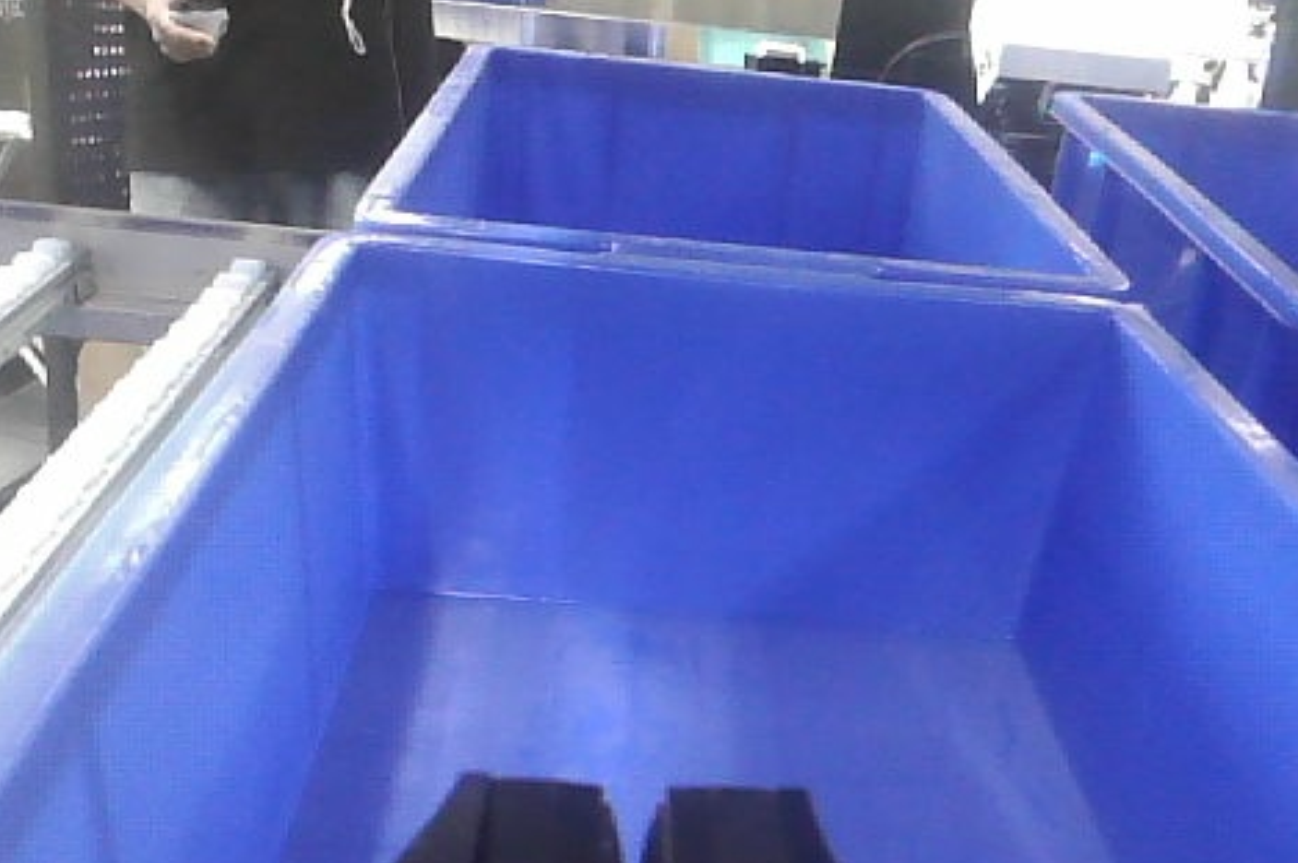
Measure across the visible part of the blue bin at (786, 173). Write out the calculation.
True span: about 33.8 cm
Endpoints: (411, 135), (1049, 201)
Span in the image = sqrt((1049 - 411)^2 + (201 - 135)^2) = 641 px
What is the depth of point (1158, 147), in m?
0.986
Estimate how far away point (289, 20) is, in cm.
168.4
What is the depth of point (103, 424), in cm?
76.9
